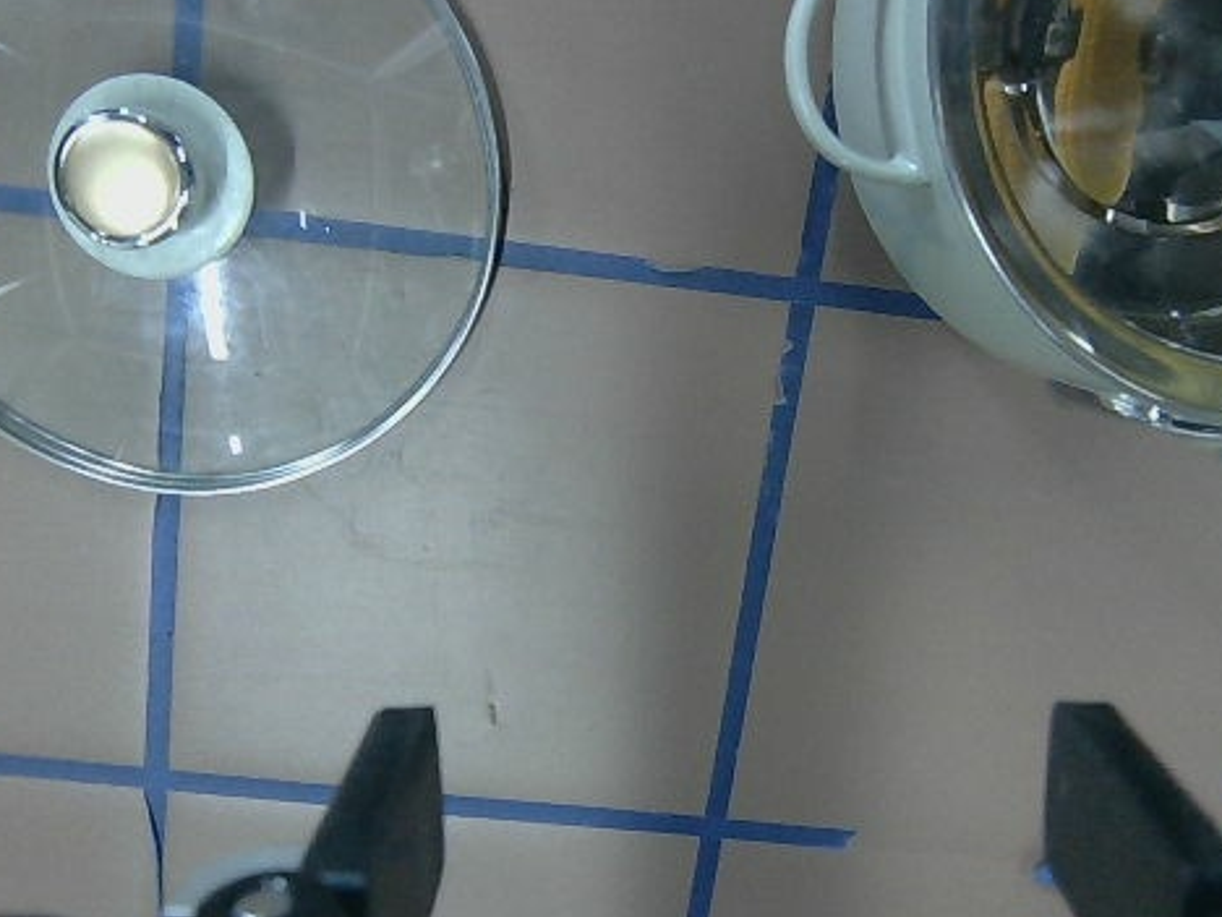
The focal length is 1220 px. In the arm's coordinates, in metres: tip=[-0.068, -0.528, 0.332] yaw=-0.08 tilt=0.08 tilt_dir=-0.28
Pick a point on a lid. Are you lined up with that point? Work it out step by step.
Lid: at (173, 173)
Spot straight below the gripper: (636, 368)
Gap right in the picture ≈ -0.150 m
Gap up in the picture ≈ 0.078 m
Picture right, in the arm's axes = (cos(yaw), sin(yaw)) = (cos(-0.08), sin(-0.08)) = (0.997, -0.080)
Picture up, in the arm's axes = (-sin(yaw), cos(yaw)) = (0.080, 0.997)
Move = gap right × picture right + gap up × picture up = -0.150 × (0.997, -0.080) + 0.078 × (0.080, 0.997) = (-0.143, 0.090) m
Goal = tip + move = (-0.068, -0.528) + (-0.143, 0.090) = (-0.211, -0.438) m
Length of the move = √((-0.143)² + 0.090²) = 0.169 m
Lined up (within 0.02 m)? 0.169 ≥ 0.02, so no
